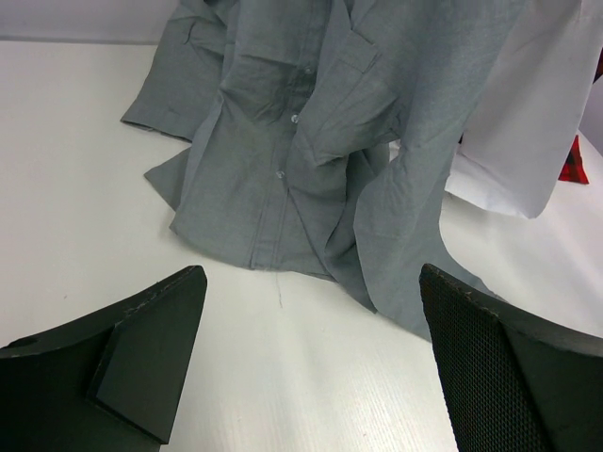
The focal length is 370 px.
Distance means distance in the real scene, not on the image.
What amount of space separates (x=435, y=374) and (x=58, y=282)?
42.9 cm

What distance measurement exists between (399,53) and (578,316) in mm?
458

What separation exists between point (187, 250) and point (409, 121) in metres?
0.287

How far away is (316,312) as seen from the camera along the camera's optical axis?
1.418 ft

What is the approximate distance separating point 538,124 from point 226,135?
0.402 meters

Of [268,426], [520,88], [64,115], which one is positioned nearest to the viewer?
[268,426]

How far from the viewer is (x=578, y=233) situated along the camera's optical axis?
610 mm

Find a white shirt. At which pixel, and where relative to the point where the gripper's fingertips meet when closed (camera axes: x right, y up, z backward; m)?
(528, 122), offset (0.275, 0.148, -0.305)

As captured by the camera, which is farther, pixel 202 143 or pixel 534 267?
pixel 534 267

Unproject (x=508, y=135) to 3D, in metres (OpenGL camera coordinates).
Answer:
(0.269, 0.122, -0.486)

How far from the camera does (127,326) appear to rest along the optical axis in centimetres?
9.0

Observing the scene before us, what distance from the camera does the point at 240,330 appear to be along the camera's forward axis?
0.402 m

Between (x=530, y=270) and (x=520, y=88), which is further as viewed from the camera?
(x=530, y=270)

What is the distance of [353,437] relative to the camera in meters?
0.369

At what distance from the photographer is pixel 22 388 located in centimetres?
5.8

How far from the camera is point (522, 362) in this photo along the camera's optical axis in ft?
0.248

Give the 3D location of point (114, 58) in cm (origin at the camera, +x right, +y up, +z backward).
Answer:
(-30.9, 27.0, -58.7)

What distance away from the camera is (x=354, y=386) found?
396 millimetres
